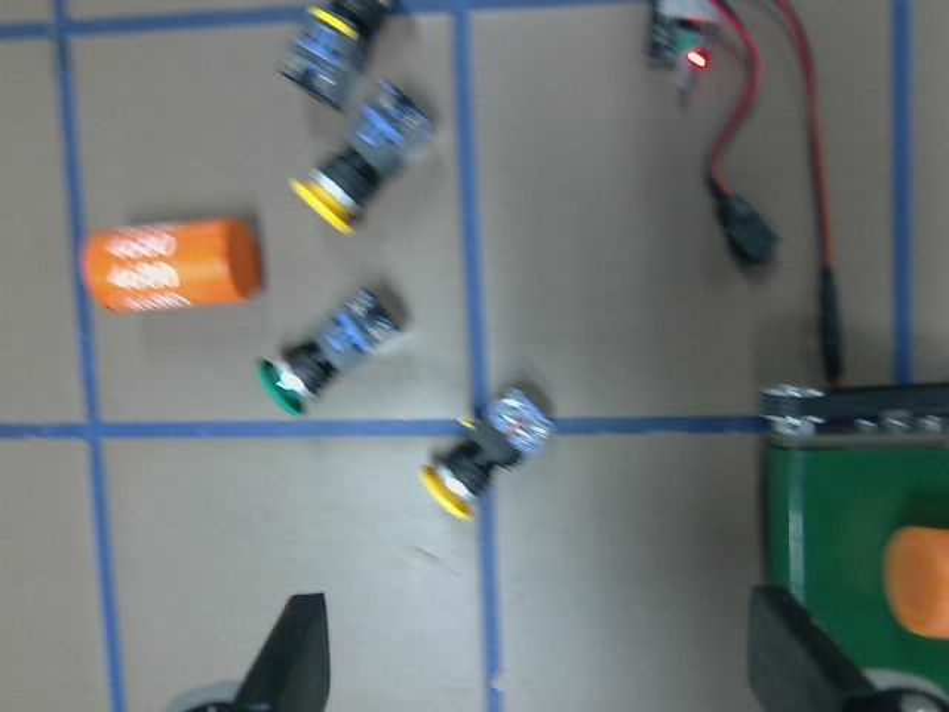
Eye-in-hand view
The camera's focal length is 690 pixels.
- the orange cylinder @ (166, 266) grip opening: 4.6 centimetres
